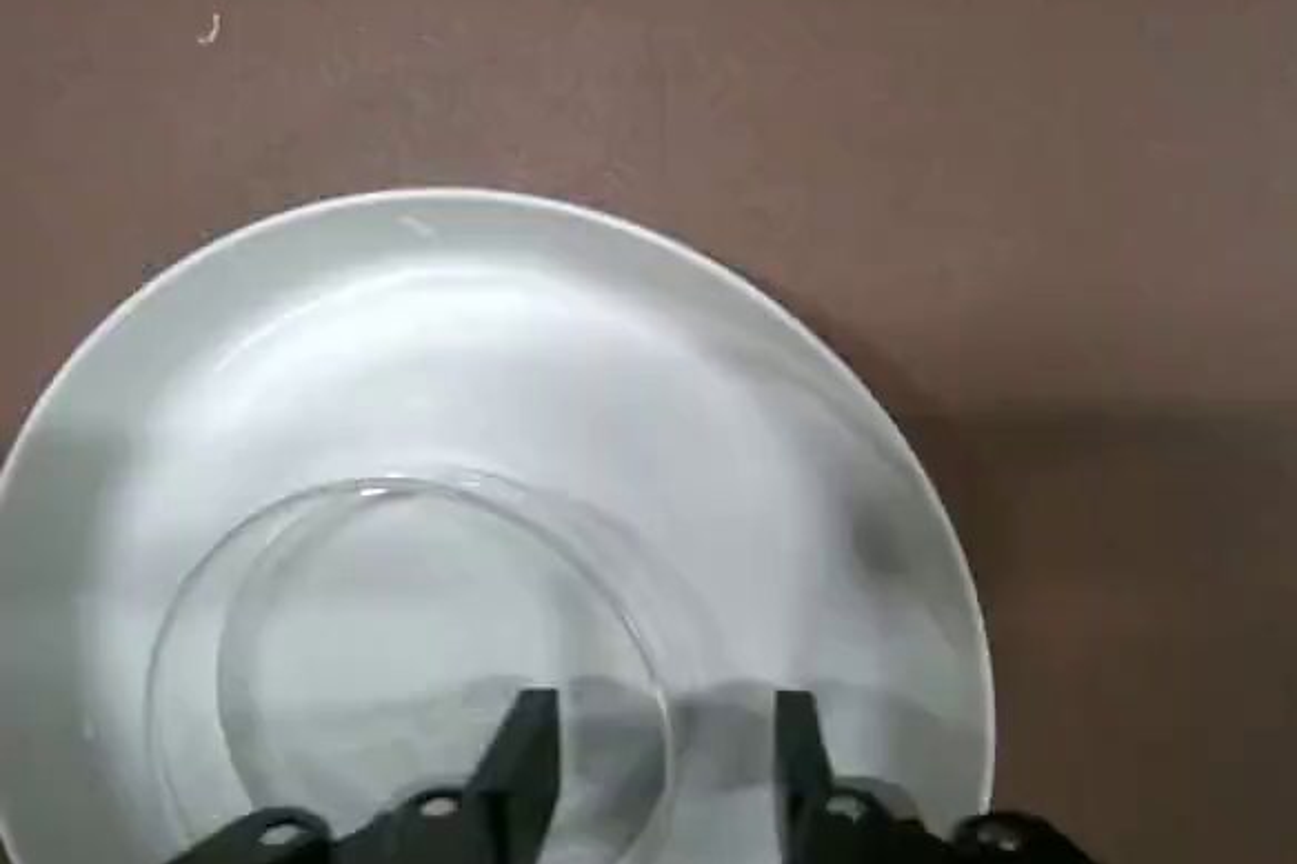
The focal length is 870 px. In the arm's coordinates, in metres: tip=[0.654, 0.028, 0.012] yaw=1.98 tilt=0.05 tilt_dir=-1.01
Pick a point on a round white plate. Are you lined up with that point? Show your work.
Round white plate: pixel (529, 340)
Spot straight below the gripper: (674, 712)
Error right in the image: about -0.026 m
Error up in the image: about 0.071 m
Image right, in the arm's axes = (cos(yaw), sin(yaw)) = (cos(1.98), sin(1.98)) = (-0.398, 0.917)
Image up, in the arm's axes = (-sin(yaw), cos(yaw)) = (-0.917, -0.398)
Move = error right * image right + error up * image up = -0.026 * (-0.398, 0.917) + 0.071 * (-0.917, -0.398) = (-0.055, -0.052) m
Goal = tip + move = (0.654, 0.028) + (-0.055, -0.052) = (0.599, -0.024) m
Distance to move = sqrt((-0.055)^2 + (-0.052)^2) = 0.076 m
Lined up (within 0.02 m)? 0.076 >= 0.02, so no
